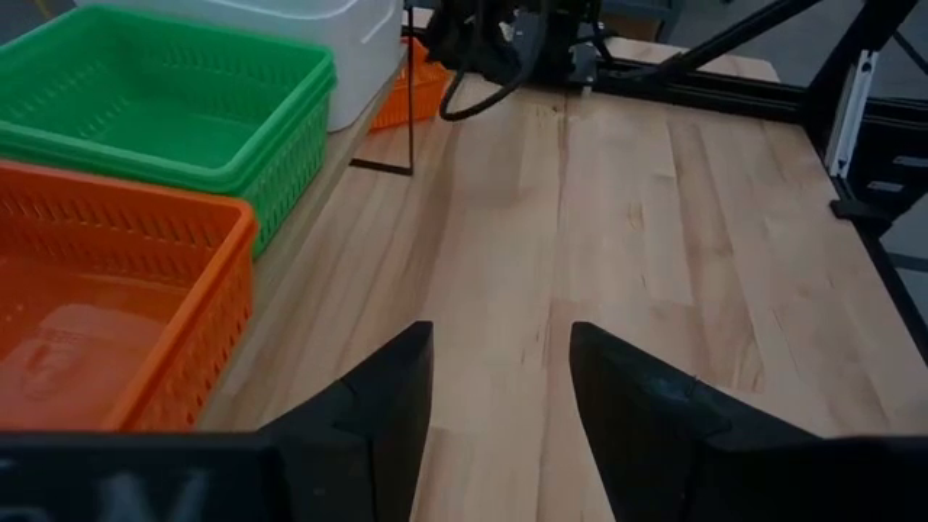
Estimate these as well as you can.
If the orange basket at (126, 253) is the target, which direction of camera turn would worsen the aim, left or right?
=> right
Which side of the image is free of the green basket at (152, 99), left or right?
=> right
